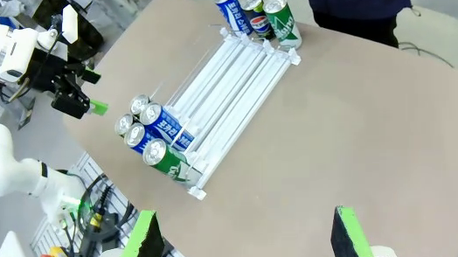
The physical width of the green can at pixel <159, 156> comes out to 4.7 cm.
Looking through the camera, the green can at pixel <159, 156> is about 54.5 cm away.
